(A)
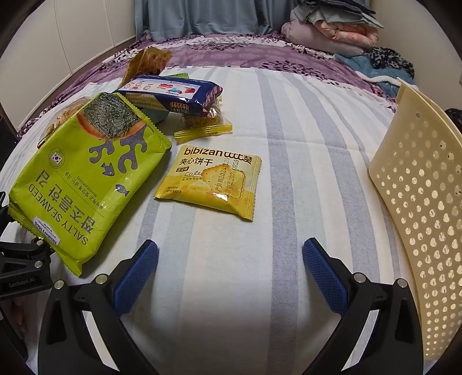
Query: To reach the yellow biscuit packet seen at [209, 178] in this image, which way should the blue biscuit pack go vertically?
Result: down
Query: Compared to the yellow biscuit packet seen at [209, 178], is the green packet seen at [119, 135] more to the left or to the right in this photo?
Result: left
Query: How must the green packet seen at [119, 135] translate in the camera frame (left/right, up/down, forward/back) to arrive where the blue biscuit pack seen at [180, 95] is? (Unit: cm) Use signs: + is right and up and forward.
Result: [4.0, 4.3, 2.6]
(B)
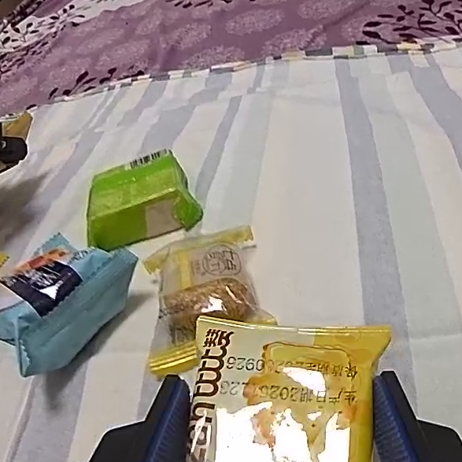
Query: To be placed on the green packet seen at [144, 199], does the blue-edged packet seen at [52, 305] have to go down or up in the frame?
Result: up
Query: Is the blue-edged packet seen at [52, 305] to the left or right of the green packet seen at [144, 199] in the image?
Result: left
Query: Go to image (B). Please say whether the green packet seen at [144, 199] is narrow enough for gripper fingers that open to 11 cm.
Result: Yes
